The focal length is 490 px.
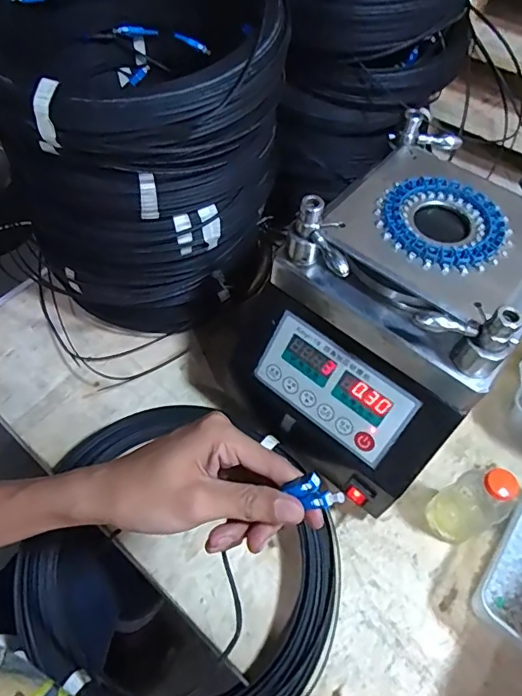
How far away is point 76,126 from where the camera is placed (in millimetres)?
378

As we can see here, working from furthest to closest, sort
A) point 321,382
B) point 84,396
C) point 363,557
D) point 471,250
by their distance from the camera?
point 84,396
point 363,557
point 321,382
point 471,250

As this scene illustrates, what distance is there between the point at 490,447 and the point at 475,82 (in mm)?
585

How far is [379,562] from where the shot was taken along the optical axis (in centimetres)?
55.9

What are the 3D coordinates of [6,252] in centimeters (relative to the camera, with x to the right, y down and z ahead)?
(-96.6, -36.5, 178.0)

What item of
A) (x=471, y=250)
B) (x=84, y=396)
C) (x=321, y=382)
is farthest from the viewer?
(x=84, y=396)

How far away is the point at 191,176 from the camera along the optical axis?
0.45 m

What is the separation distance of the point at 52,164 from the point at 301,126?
320mm

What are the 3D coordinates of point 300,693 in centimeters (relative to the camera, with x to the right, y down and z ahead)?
(3.3, 30.2, 46.2)

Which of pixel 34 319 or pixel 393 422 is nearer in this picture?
pixel 393 422

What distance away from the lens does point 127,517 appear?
0.31 metres

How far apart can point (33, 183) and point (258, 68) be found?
0.829 feet

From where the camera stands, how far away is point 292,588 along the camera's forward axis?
21.18 inches

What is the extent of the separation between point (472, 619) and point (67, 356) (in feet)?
1.83

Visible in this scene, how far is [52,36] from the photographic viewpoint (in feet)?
1.76

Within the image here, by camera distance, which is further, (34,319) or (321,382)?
(34,319)

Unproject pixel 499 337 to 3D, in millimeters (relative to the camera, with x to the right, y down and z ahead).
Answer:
(175, -9, 375)

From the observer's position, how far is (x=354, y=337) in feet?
1.51

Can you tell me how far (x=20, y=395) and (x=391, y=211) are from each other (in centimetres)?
50.2

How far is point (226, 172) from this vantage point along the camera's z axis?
47.3 centimetres

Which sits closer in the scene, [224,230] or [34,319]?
[224,230]

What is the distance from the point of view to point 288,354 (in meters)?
0.51

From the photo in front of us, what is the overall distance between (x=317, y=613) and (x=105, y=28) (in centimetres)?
69.0
